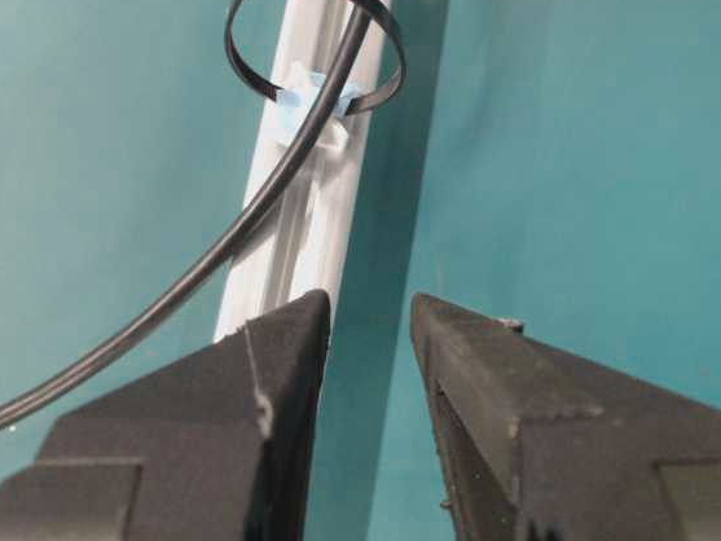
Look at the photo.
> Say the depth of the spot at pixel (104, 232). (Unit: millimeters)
240 mm
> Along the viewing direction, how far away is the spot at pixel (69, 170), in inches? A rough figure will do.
10 in
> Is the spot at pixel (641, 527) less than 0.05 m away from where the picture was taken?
no
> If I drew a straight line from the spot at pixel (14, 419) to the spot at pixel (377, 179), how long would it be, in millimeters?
123 mm
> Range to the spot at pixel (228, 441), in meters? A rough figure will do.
0.08 m
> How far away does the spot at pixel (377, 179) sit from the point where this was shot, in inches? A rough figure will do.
10 in
